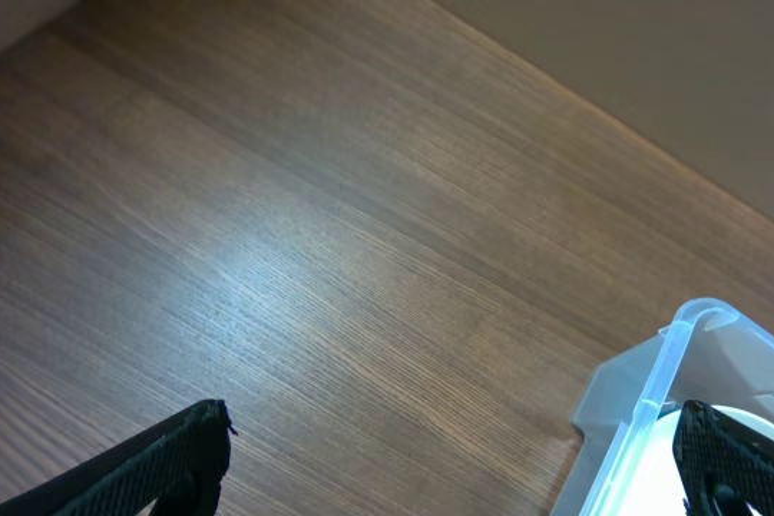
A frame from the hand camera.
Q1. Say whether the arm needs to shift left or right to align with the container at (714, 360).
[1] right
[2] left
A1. [1] right

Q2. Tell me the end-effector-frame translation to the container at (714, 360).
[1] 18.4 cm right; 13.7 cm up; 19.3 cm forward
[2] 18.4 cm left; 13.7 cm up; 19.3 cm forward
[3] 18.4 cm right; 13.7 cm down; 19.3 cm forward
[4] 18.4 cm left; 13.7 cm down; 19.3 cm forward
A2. [3] 18.4 cm right; 13.7 cm down; 19.3 cm forward

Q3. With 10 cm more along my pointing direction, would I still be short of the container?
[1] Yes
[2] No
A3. [1] Yes

